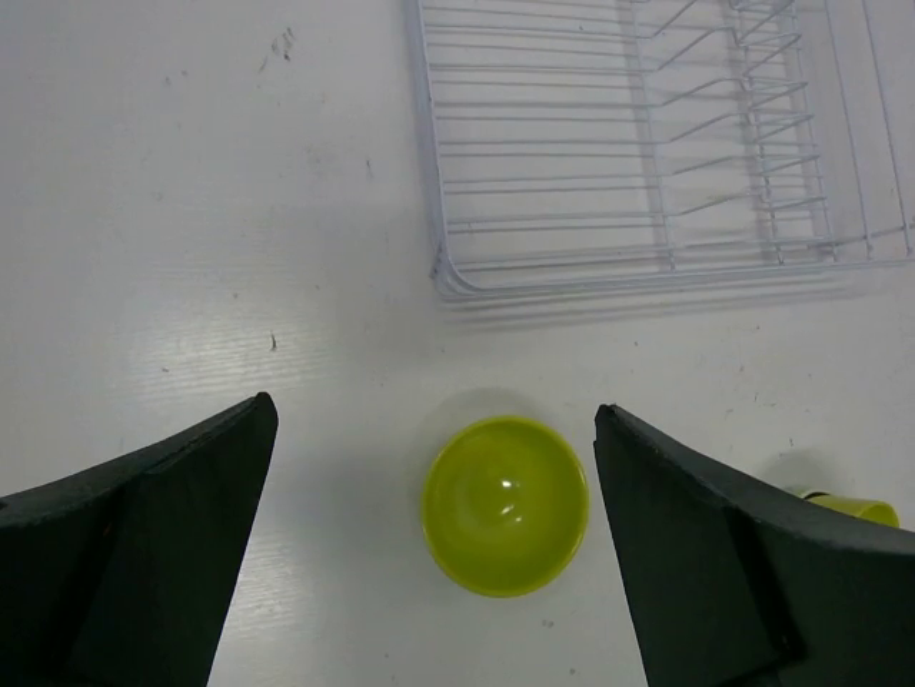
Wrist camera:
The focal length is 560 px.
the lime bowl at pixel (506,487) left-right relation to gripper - Right
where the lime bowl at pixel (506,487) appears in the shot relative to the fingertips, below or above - Below
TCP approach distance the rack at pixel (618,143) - 13.7 in
